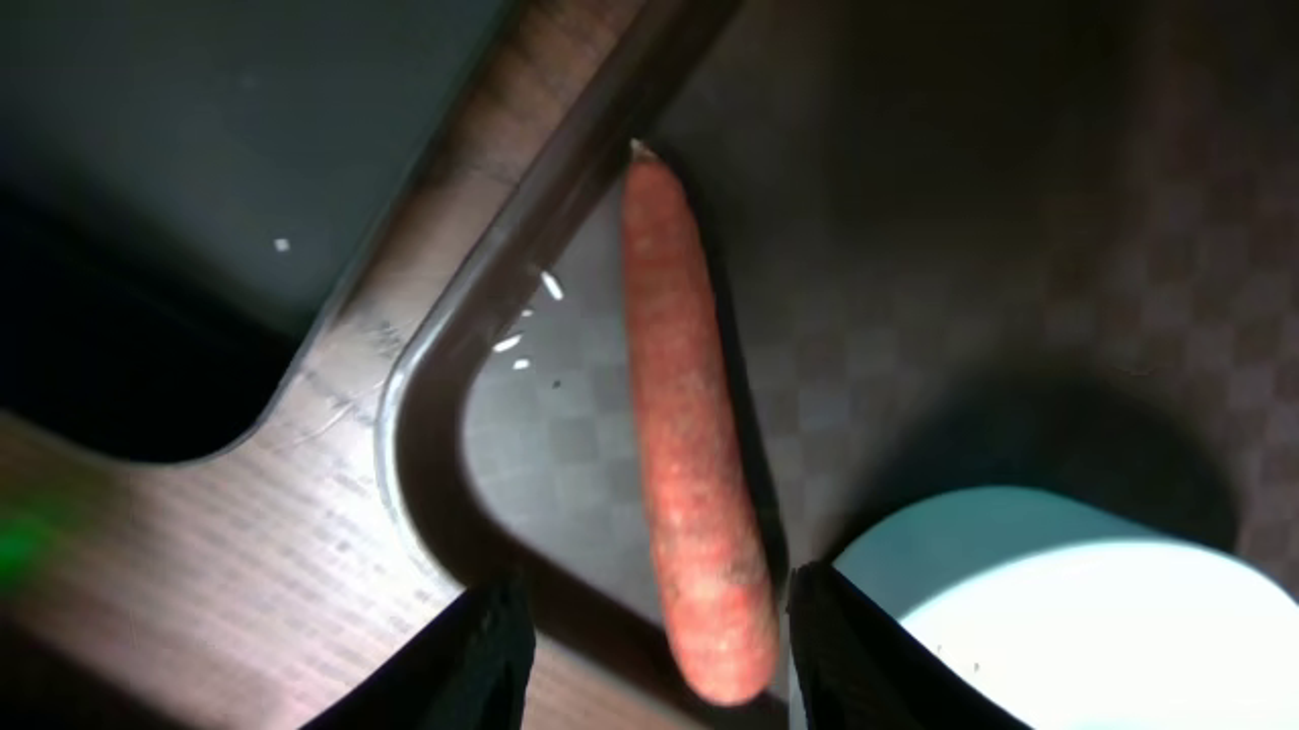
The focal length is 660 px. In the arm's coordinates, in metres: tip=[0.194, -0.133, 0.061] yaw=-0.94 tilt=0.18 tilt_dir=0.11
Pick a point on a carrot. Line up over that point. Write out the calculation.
Carrot: at (691, 424)
Going straight down, the gripper lands at: (628, 442)
Error right in the image ≈ 0.013 m
Error up in the image ≈ 0.008 m
Image right, in the arm's axes = (cos(yaw), sin(yaw)) = (cos(-0.94), sin(-0.94)) = (0.590, -0.808)
Image up, in the arm's axes = (-sin(yaw), cos(yaw)) = (0.808, 0.590)
Move = error right * image right + error up * image up = 0.013 * (0.590, -0.808) + 0.008 * (0.808, 0.590) = (0.014, -0.006) m
New position = tip + move = (0.194, -0.133) + (0.014, -0.006) = (0.208, -0.139) m
Length of the move = sqrt(0.014^2 + (-0.006)^2) = 0.015 m
Lined up already (within 0.02 m)? 0.015 < 0.02, so yes
